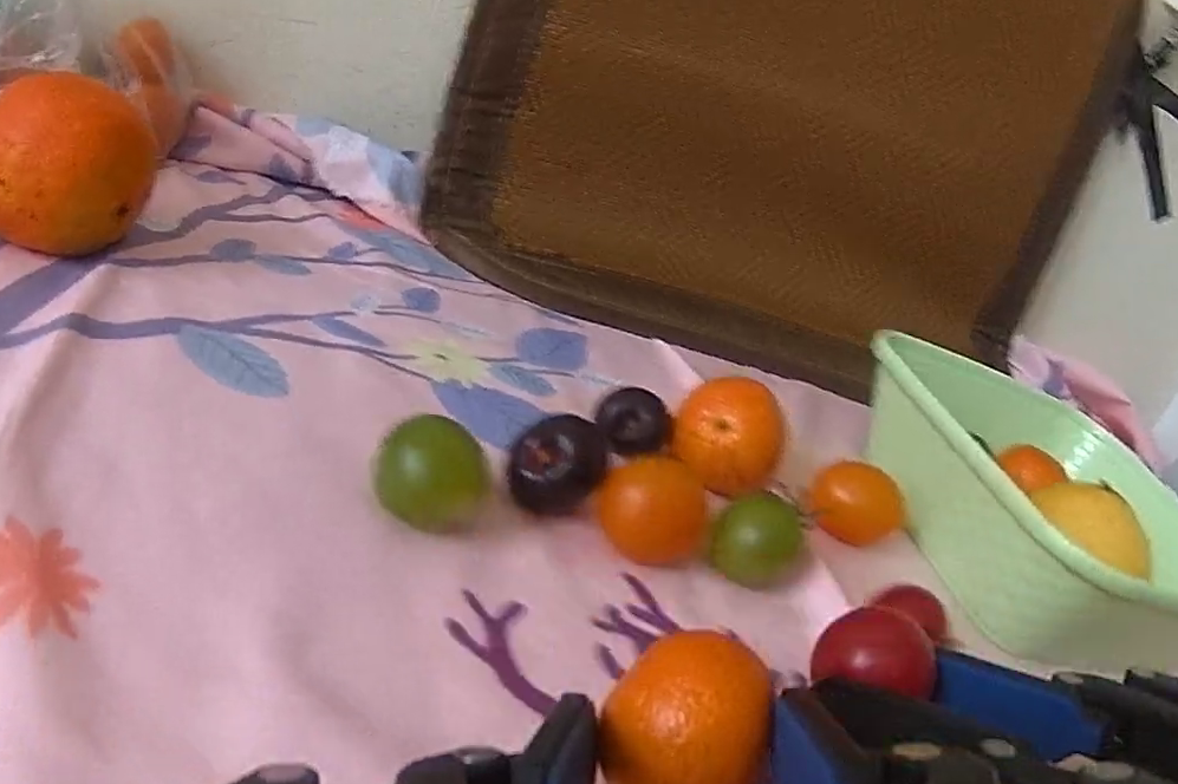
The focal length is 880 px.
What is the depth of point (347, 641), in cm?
18.0
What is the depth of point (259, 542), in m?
0.188
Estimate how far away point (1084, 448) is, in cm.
44.1
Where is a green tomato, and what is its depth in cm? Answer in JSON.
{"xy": [428, 466], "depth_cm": 21.0}
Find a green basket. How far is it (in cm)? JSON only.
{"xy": [1032, 589], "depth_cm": 28.6}
